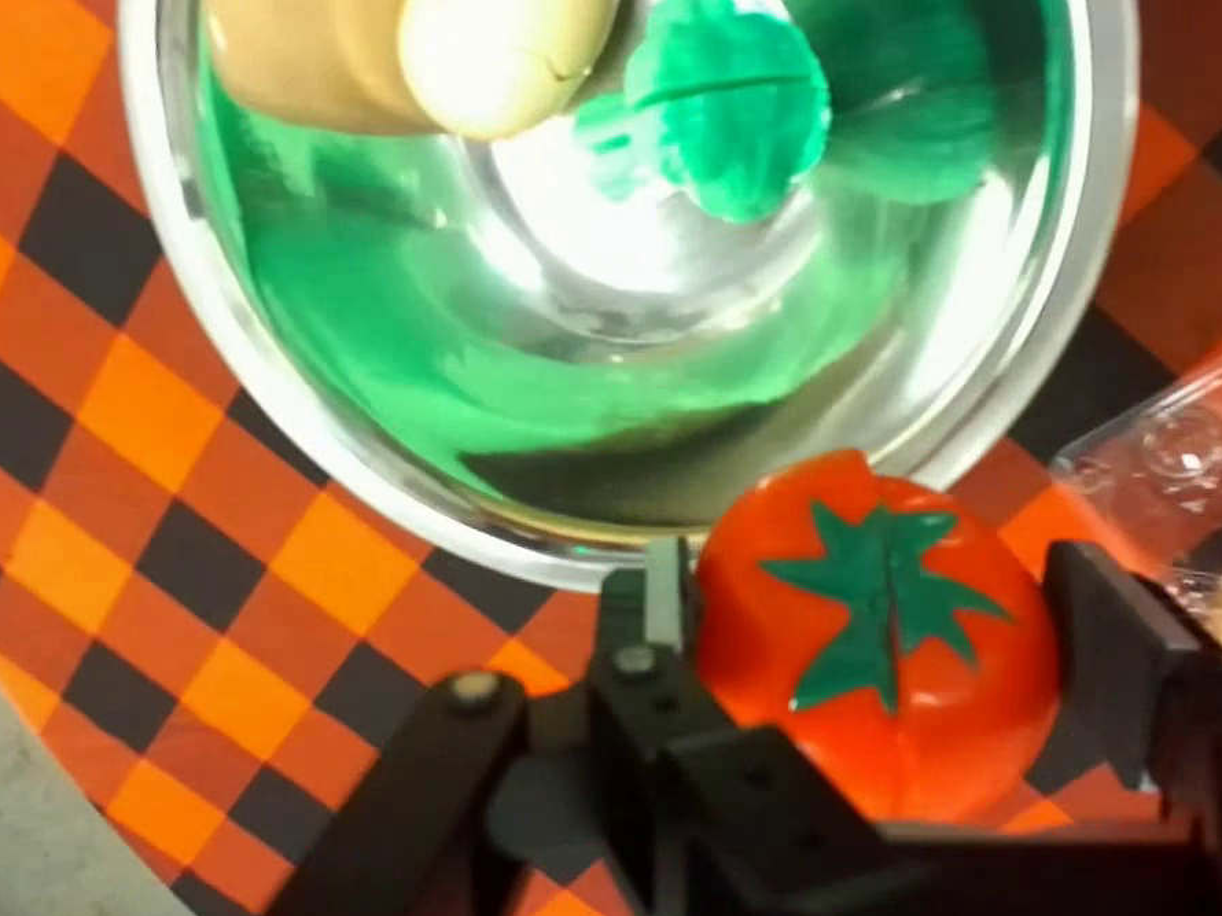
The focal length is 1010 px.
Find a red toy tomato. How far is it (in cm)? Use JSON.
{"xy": [876, 639], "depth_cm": 14.1}
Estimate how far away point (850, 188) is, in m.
0.24
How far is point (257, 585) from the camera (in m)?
0.36
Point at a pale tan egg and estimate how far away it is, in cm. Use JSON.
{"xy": [497, 46], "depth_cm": 22.5}
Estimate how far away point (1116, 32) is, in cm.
17.0
